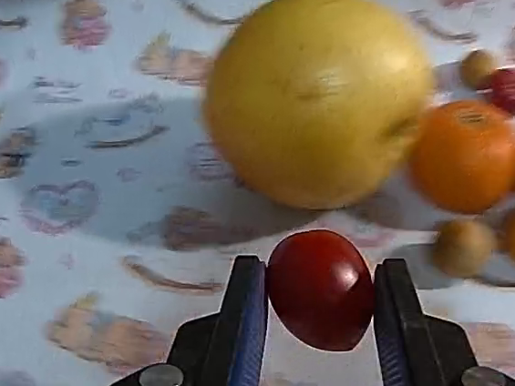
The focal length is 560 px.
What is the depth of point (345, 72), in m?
0.186
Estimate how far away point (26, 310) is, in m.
0.186
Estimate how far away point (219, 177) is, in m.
0.248
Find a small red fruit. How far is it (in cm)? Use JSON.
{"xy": [322, 291], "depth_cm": 11.3}
